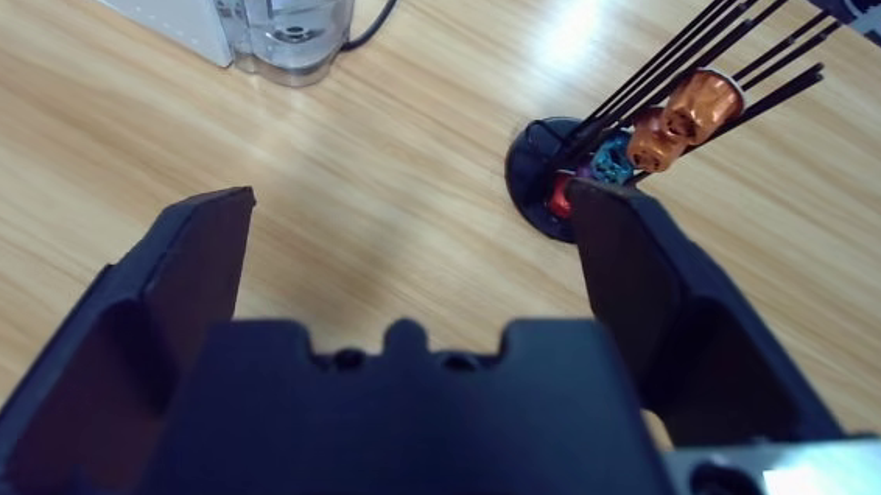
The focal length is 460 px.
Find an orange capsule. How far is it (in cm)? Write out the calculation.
Location: (707, 100)
Opposite edges: (680, 86), (720, 126)
Span in the image = sqrt((720 - 680)^2 + (126 - 86)^2) = 57 px
Physical span: about 2.7 cm
Distance = focal length * physical span / span in the image = 460 * 2.7 / 57 = 21.8 cm
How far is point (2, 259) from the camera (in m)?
0.296
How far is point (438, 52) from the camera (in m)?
0.402
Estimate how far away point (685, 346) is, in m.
0.078
